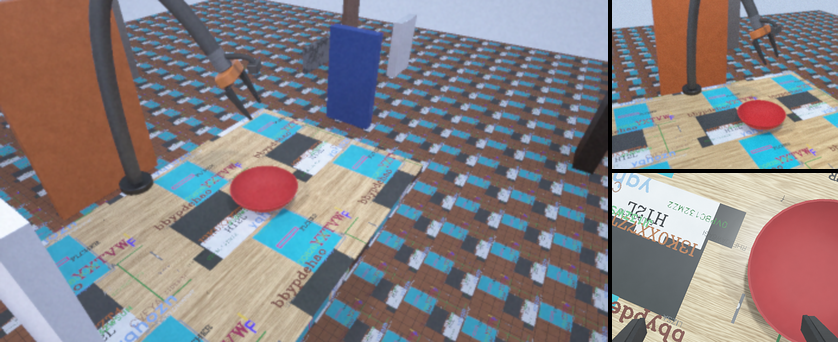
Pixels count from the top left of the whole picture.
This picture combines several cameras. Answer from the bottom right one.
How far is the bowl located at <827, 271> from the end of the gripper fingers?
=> I estimate 25cm.
